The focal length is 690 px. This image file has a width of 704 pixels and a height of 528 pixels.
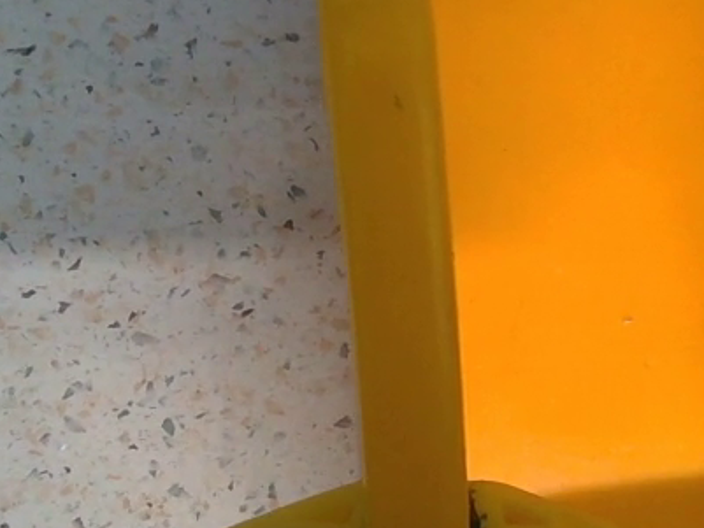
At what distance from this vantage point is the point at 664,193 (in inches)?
5.45

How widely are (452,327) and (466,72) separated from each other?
0.286 ft

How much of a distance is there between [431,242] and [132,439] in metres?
0.106

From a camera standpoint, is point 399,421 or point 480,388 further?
point 480,388

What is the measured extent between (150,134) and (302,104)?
31 mm

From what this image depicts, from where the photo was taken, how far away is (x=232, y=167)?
0.465 feet

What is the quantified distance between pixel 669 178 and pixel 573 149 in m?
0.022

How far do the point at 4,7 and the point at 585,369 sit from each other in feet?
0.452

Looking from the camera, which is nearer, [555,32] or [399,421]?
[399,421]

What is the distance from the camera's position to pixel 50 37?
0.139 m

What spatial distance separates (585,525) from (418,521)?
0.021 m

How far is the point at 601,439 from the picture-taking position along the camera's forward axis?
5.69 inches

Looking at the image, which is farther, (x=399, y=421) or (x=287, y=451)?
(x=287, y=451)

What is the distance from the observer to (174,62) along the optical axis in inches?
5.51

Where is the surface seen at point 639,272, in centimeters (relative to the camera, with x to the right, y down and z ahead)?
(6.1, 0.2, 14.0)

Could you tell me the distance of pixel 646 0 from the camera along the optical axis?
133 mm

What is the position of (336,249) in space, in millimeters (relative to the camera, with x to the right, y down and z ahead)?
(-3, -3, 143)

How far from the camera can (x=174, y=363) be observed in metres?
0.145

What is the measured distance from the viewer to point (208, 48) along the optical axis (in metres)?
0.140

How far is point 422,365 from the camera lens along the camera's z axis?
6.3cm

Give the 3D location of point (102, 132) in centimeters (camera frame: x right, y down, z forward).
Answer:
(-4.9, -2.6, 14.1)
